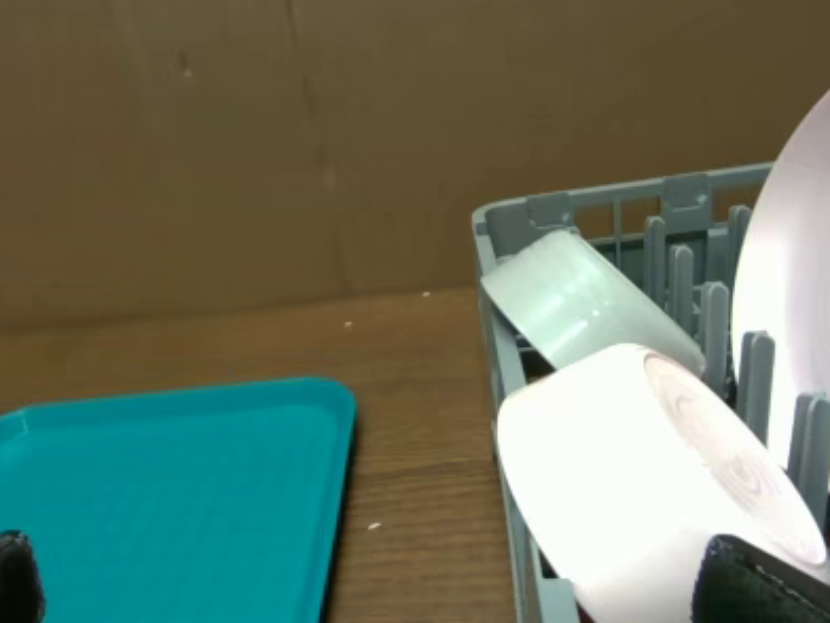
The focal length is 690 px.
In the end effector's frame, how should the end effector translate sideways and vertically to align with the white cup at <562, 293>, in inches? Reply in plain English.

To center the white cup at <562, 293> on the tool axis, the gripper moves 3.3 in to the right and 1.7 in down.

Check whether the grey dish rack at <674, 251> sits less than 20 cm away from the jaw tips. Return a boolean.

false

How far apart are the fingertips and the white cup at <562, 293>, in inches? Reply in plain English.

Right now, the white cup at <562, 293> is 9.0 in from the gripper tips.

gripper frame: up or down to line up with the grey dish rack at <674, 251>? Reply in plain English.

In the gripper frame, the vertical direction toward the grey dish rack at <674, 251> is down.

